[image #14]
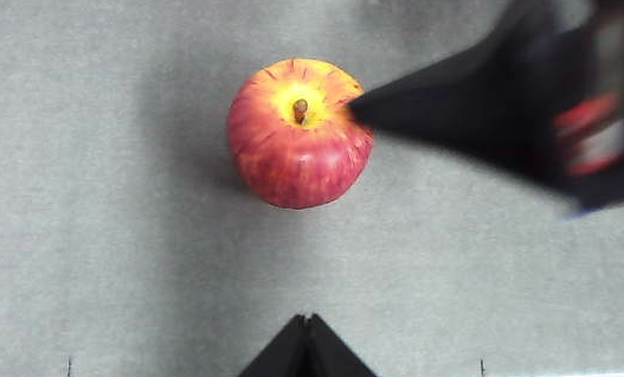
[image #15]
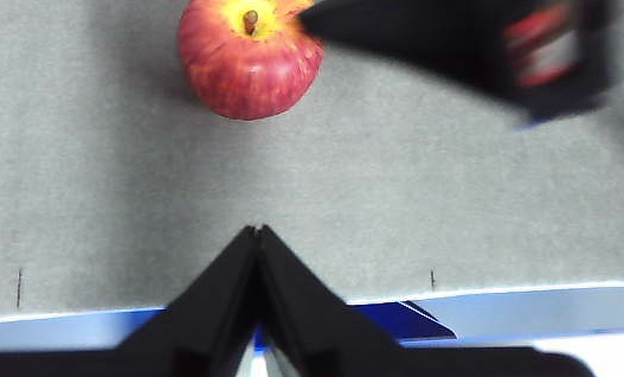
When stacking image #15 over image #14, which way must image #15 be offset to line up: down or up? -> down
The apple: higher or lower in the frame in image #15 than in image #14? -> higher
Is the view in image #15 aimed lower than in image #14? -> yes
